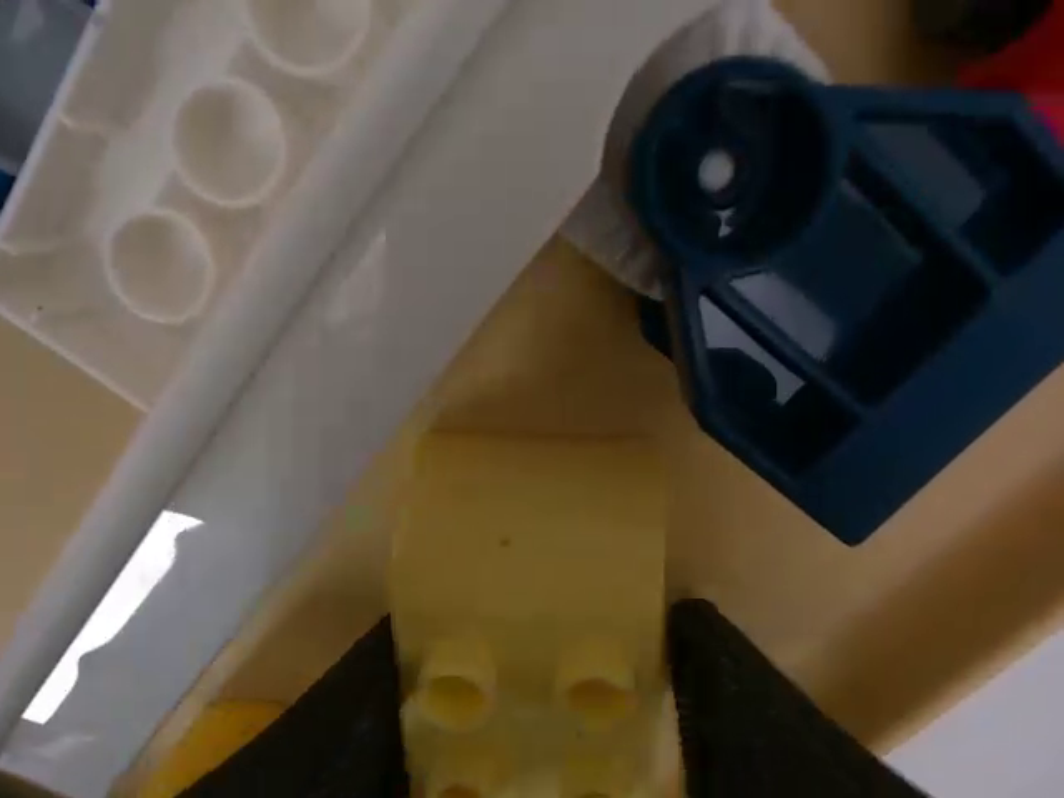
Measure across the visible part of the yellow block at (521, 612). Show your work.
True size ~ 3.1 cm
Opposite edges: (392, 617), (665, 607)
Apparent size = sqrt((665 - 392)**2 + (617 - 607)**2) = 273 px
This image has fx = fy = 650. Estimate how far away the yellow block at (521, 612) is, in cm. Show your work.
Depth = focal length * true size / apparent size = 650 * 3.1 / 273 = 7.4 cm
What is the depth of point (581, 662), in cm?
7.3
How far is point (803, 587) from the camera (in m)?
0.091
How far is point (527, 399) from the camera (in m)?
0.086
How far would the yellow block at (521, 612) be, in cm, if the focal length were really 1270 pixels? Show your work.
Depth = focal length * true size / apparent size = 1270 * 3.1 / 273 = 14.4 cm
